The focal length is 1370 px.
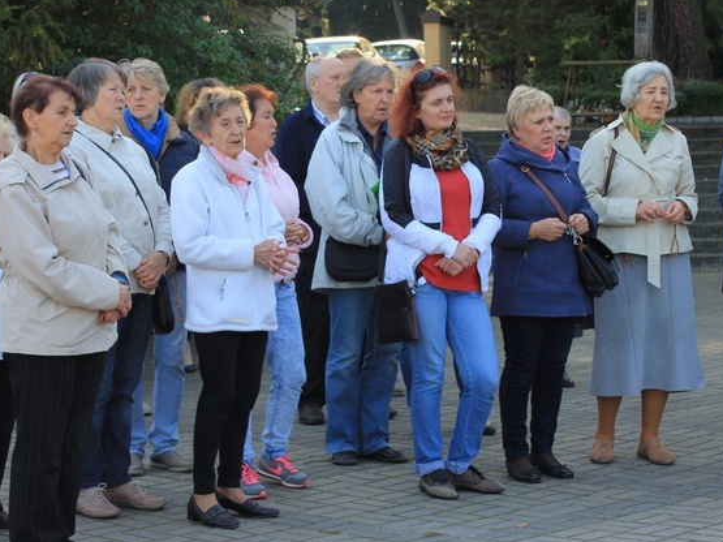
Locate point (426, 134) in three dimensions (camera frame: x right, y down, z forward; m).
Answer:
(0.32, -0.68, 6.82)

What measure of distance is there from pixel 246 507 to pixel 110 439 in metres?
0.71

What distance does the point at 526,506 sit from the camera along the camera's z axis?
6504 mm

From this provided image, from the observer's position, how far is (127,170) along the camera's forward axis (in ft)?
20.5

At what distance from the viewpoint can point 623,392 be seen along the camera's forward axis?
7354 mm

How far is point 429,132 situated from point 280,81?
31.8 ft

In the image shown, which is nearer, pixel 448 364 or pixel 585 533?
pixel 585 533

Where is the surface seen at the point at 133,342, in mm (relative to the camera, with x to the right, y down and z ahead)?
(-1055, 329, 6361)

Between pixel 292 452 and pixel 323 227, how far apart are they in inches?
52.8

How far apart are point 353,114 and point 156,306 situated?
170 centimetres

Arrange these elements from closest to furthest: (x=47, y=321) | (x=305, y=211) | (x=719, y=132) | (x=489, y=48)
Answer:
(x=47, y=321) → (x=305, y=211) → (x=719, y=132) → (x=489, y=48)

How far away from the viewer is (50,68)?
10993 millimetres

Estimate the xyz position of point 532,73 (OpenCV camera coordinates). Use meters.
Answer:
(4.36, -5.05, 35.05)

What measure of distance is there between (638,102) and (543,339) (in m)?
1.44

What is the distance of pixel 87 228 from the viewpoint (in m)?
5.19

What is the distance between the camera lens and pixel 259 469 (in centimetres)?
703

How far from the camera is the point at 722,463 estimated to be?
7.43 m

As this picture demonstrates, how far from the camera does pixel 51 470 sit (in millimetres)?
5207

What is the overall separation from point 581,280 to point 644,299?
0.58 meters

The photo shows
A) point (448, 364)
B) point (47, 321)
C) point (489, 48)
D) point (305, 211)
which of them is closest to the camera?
point (47, 321)

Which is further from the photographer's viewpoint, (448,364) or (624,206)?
(448,364)

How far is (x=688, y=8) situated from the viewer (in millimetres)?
25362
